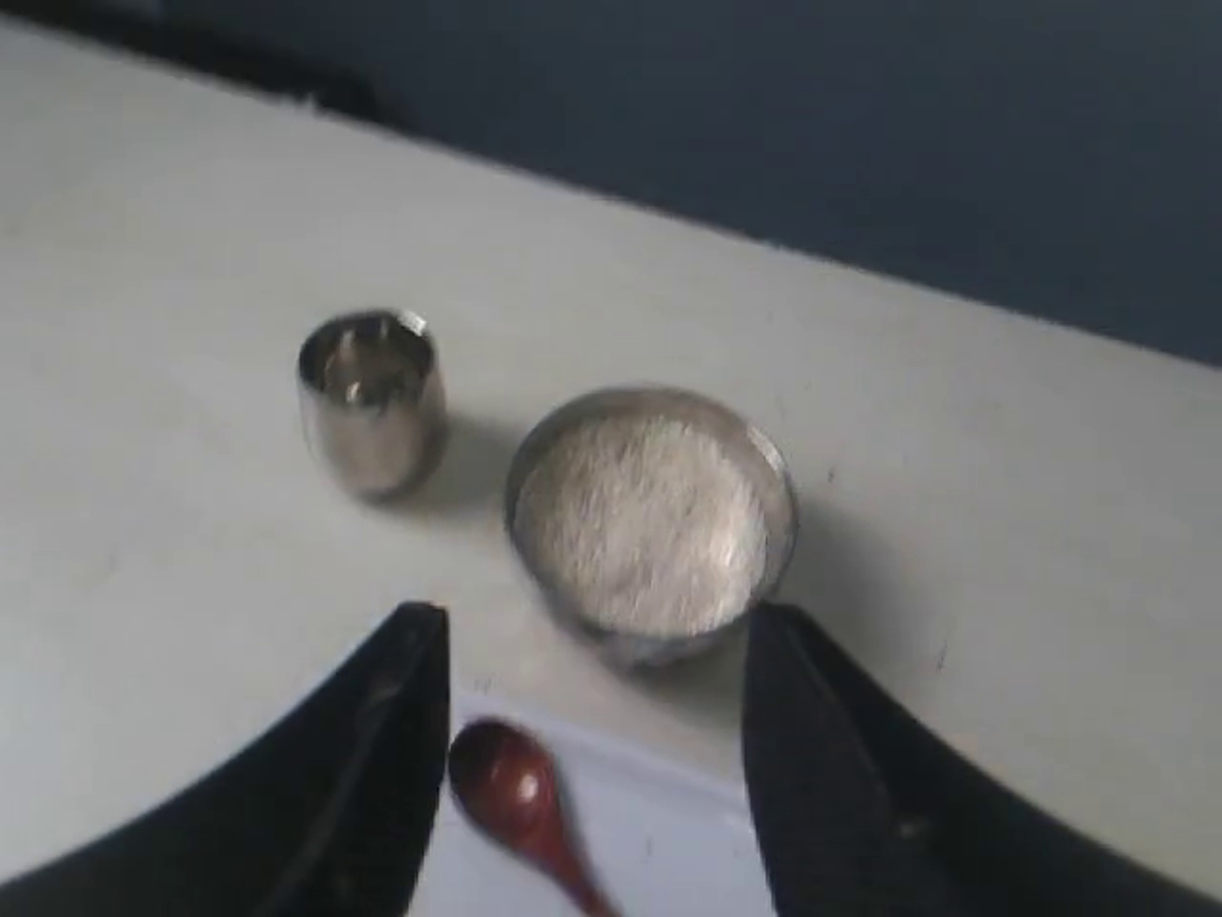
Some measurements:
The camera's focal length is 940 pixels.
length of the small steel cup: 3.9 inches
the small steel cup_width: 2.8 inches
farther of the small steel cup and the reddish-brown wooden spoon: the small steel cup
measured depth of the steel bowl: 18.5 inches
